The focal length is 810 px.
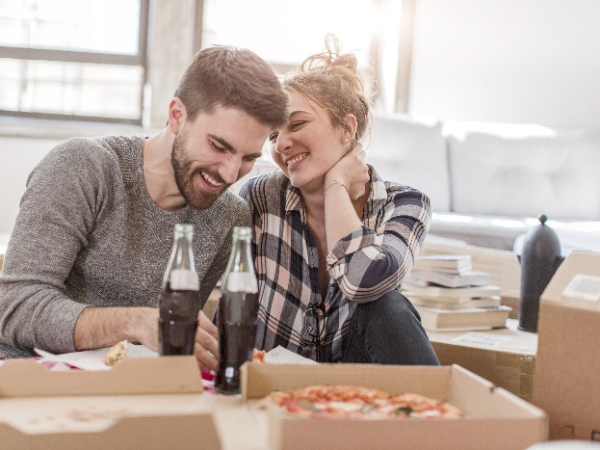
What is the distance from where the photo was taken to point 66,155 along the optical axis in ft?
4.90

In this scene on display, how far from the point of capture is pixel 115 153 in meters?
1.56

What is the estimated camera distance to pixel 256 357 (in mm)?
1236

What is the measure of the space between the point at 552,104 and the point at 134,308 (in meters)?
4.16

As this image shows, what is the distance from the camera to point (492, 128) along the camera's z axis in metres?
4.44

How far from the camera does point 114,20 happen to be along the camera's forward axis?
460 centimetres

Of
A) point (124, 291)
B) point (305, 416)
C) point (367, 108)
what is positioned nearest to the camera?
point (305, 416)

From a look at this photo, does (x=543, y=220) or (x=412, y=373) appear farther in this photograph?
(x=543, y=220)

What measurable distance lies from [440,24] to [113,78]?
6.57 feet

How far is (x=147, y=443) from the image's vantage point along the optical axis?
827 millimetres

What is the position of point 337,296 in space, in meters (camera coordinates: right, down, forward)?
(0.08, 0.15, 1.75)

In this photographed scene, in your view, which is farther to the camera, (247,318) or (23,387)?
(247,318)

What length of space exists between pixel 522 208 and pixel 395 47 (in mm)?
1334

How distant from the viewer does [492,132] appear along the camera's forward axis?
174 inches

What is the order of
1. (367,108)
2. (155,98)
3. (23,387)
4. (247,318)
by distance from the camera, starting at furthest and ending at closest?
(155,98) > (367,108) > (247,318) > (23,387)

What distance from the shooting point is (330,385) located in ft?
3.38

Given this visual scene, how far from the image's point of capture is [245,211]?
1.73 meters

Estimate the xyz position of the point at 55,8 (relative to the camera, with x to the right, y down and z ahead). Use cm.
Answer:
(-137, -122, 452)

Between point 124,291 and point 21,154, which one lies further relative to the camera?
point 21,154

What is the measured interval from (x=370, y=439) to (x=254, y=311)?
383 mm

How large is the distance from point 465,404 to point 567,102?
426 centimetres

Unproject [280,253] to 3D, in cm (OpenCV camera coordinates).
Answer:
(-4, 6, 177)

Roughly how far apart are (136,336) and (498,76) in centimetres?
411
